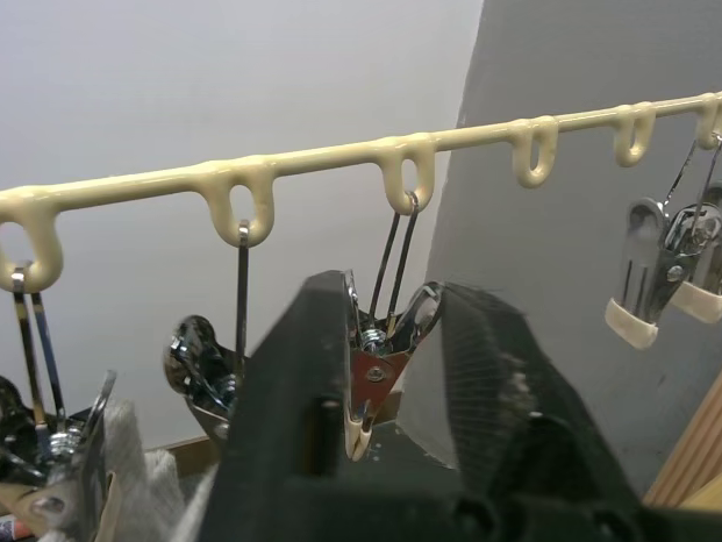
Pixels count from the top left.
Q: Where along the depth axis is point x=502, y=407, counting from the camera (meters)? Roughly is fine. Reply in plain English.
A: Measured from the camera, point x=502, y=407 is 0.07 meters away.
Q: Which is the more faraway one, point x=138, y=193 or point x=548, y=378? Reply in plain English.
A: Of the two, point x=138, y=193 and point x=548, y=378, the farther is point x=138, y=193.
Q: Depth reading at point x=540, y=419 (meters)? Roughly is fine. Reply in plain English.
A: Point x=540, y=419 has a depth from the camera of 0.07 meters.
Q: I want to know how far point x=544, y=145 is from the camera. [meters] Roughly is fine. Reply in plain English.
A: As far as I can tell, point x=544, y=145 is 0.16 meters from the camera.
